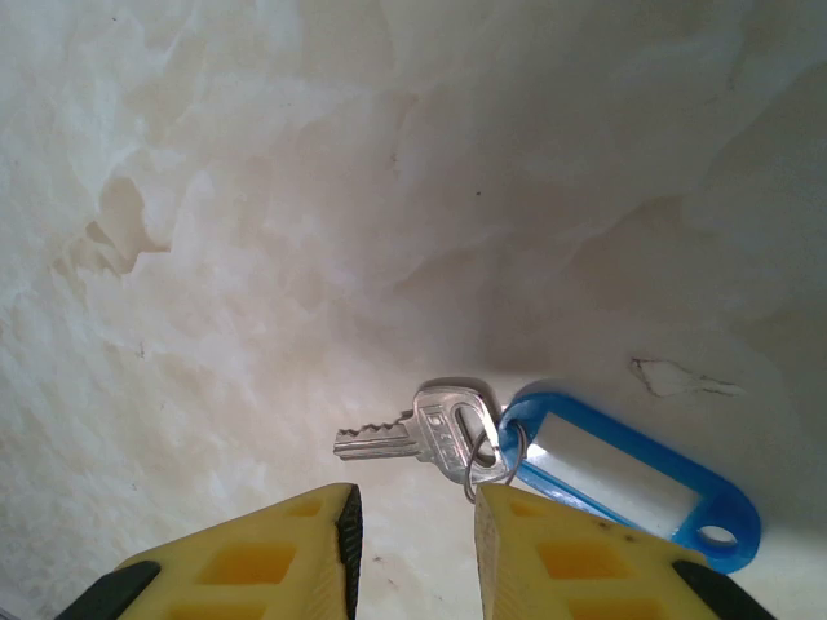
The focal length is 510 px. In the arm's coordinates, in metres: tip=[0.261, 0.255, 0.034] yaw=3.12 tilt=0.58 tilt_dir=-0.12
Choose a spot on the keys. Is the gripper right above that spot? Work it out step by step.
Keys: at (446, 433)
Where the gripper would land: (476, 440)
Offset right in the picture ≈ -0.008 m
Offset up in the picture ≈ -0.001 m
Picture right, in the arm's axes = (cos(yaw), sin(yaw)) = (cos(3.12), sin(3.12)) = (-1.000, 0.022)
Picture up, in the arm's axes = (-sin(yaw), cos(yaw)) = (-0.022, -1.000)
Move = offset right × picture right + offset up × picture up = -0.008 × (-1.000, 0.022) + (-0.001) × (-0.022, -1.000) = (0.008, 0.001) m
Target = tip + move = (0.261, 0.255) + (0.008, 0.001) = (0.269, 0.256) m
Distance to move = √(0.008² + 0.001²) = 0.008 m
Lined up (within 0.02 m)? 0.008 < 0.02, so yes
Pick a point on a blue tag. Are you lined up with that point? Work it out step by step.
Blue tag: at (582, 417)
Where the gripper would land: (476, 440)
Offset right in the picture ≈ 0.022 m
Offset up in the picture ≈ 0.013 m
Picture right, in the arm's axes = (cos(yaw), sin(yaw)) = (cos(3.12), sin(3.12)) = (-1.000, 0.022)
Picture up, in the arm's axes = (-sin(yaw), cos(yaw)) = (-0.022, -1.000)
Move = offset right × picture right + offset up × picture up = 0.022 × (-1.000, 0.022) + 0.013 × (-0.022, -1.000) = (-0.022, -0.013) m
Target = tip + move = (0.261, 0.255) + (-0.022, -0.013) = (0.239, 0.242) m
Distance to move = √((-0.022)² + (-0.013)²) = 0.026 m
Lined up (within 0.02 m)? 0.026 ≥ 0.02, so no
